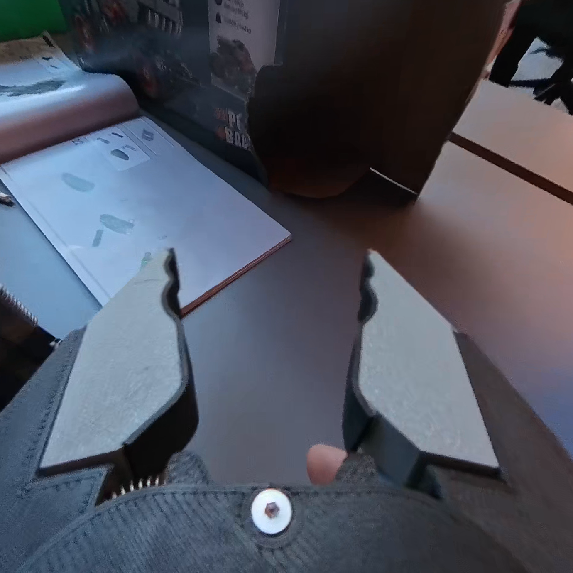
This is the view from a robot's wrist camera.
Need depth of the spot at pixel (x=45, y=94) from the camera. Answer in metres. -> Approximately 0.255 metres.
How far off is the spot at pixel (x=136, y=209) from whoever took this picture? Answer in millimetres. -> Its depth is about 234 millimetres.
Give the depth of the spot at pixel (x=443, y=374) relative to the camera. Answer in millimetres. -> Approximately 80 millimetres.
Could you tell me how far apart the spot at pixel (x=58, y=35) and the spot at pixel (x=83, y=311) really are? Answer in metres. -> Best guess: 0.399 metres.
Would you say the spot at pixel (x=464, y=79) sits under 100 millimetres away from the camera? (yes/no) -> No.
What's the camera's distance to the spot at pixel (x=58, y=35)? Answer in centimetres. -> 37.9 centimetres, roughly.
